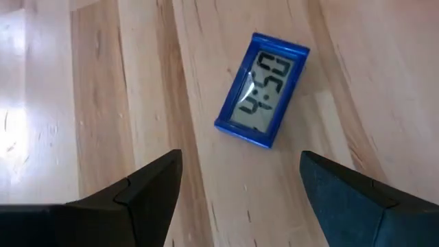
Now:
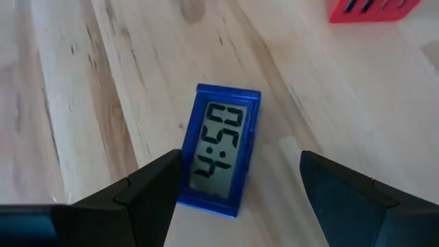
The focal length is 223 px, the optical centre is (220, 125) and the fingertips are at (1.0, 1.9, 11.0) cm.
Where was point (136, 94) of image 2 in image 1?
[193, 38]
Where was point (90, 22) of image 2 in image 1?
out of view
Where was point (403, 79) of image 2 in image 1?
out of view
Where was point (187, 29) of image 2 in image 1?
out of view
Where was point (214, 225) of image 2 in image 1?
[248, 154]
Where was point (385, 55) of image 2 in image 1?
out of view
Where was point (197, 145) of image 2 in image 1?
[243, 87]
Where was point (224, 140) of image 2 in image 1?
[269, 86]
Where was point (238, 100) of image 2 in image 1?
[287, 53]
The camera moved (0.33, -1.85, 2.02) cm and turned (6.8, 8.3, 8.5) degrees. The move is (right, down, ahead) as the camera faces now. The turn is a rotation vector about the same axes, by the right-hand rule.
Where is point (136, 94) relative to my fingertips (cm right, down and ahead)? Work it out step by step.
Same point in image 1: (193, 38)
Lens distortion: small
Corrected for the turn = (193, 38) rotated by (-6.8, -8.3, -8.5) degrees = (150, 72)
Disparity in y = 72 − 94 = -22 px
Pixels from centre = 72 − 125 = -53 px
Depth = (focal length × move down − pixels from centre × move ahead) / disparity = (223 × (-1.85) − (-53) × 2.02) / (-22) = (-412.55 − (-107.06)) / (-22) = -305.49 / (-22) = 13.9 cm
Right of the camera = (x − centre x) × depth / focal length = (136 − 220) × 13.9 / 223 = -5.2 cm
Down from the camera = (y − centre y) × depth / focal length = (94 − 125) × 13.9 / 223 = -1.9 cm
Offset = (right, down, depth) − fingertips = (-5.2, -1.9, 13.9) − (1.0, 1.9, 11.0) = (-6.2, -3.8, 2.9) cm
Between the fingers? no
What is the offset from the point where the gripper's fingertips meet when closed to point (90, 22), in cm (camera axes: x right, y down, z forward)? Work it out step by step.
Same point in image 1: out of view, so can't triangulate
Estimated depth ≈ 15.6 cm
Right of the camera = (x − centre x) × depth / focal length = (90 − 220) × 15.6 / 223 = -9.1 cm
Down from the camera = (y − centre y) × depth / focal length = (22 − 125) × 15.6 / 223 = -7.2 cm
Offset = (right, down, depth) − fingertips = (-9.1, -7.2, 15.6) − (1.0, 1.9, 11.0) = (-10.1, -9.1, 4.6) cm
Between the fingers? no
